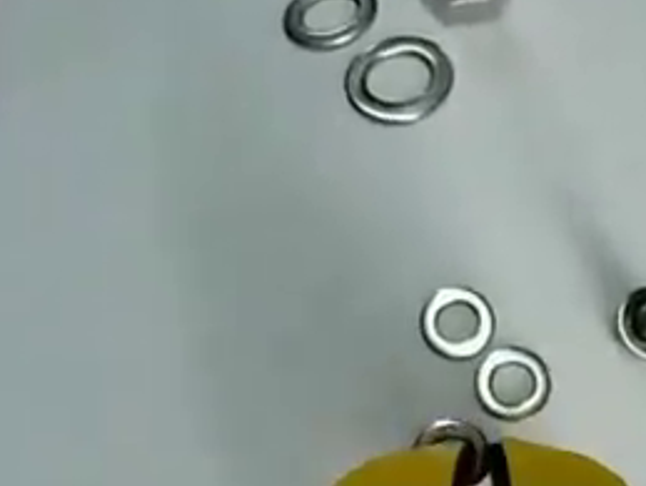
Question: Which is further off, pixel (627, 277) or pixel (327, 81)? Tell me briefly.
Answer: Pixel (327, 81) is further away.

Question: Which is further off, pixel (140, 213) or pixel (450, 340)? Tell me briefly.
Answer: Pixel (140, 213) is further away.

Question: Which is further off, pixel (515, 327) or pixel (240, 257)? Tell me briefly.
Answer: Pixel (240, 257) is further away.

